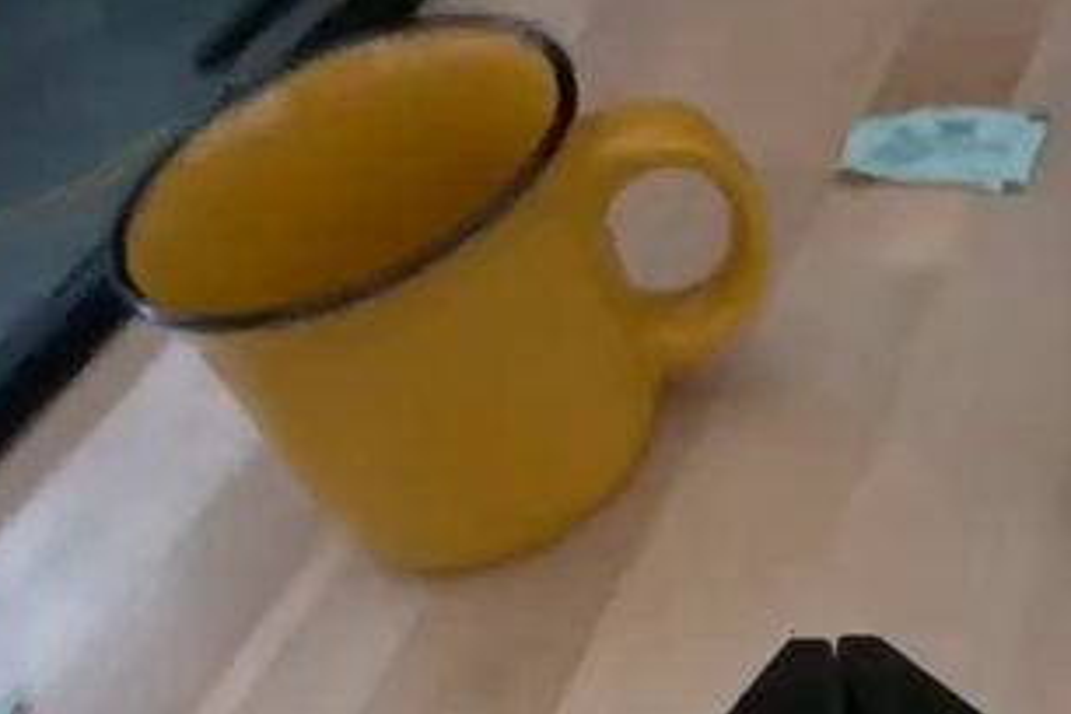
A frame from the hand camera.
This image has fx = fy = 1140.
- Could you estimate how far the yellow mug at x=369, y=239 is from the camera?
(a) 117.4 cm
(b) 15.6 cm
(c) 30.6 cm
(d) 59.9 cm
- c
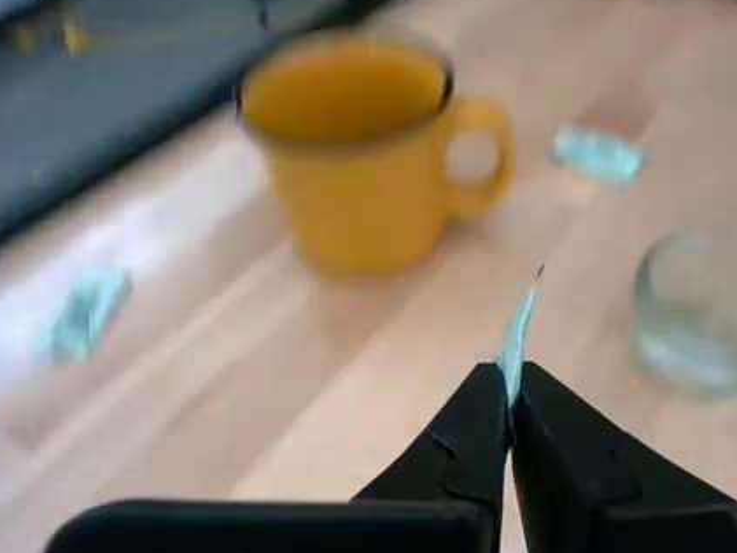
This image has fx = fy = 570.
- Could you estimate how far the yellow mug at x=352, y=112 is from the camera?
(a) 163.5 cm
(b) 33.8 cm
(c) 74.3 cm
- b
